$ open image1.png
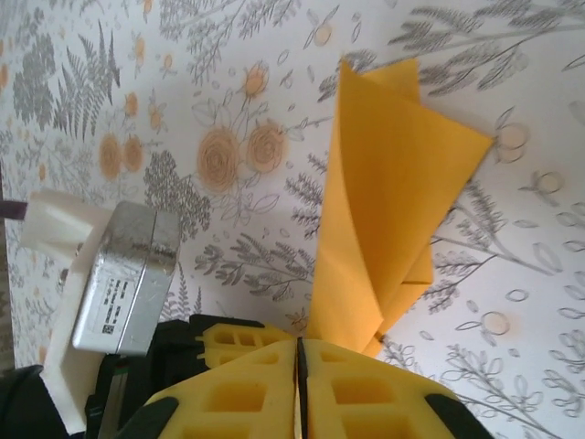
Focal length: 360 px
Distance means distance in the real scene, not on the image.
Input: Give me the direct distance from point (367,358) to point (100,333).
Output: Looks like 3.6 in.
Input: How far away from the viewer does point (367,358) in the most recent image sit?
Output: That's 3.1 in.
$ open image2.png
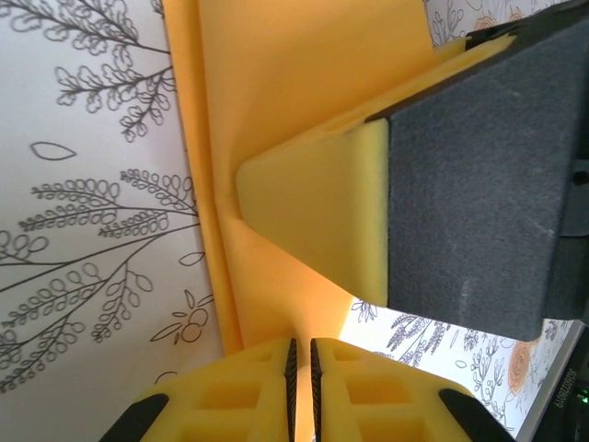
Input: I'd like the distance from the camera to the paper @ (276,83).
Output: 3.4 in, roughly.
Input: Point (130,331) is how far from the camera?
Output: Depth: 3.2 in.
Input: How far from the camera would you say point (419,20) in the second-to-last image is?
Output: 5.7 in from the camera.
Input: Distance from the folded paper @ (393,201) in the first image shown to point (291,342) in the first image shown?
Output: About 3.2 in apart.
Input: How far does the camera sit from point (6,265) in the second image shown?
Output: It's 2.6 in away.
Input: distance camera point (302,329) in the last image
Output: About 4.1 in from the camera.
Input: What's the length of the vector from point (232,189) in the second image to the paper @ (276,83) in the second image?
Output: ~1.1 in
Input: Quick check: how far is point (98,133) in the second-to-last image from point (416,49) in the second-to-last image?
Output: Looks like 11.6 in.
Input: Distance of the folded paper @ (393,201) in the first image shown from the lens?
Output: 5.8 in from the camera.
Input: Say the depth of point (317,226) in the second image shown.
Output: Point (317,226) in the second image shown sits about 2.7 in away.
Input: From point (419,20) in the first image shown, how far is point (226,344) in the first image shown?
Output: approx 6.4 in
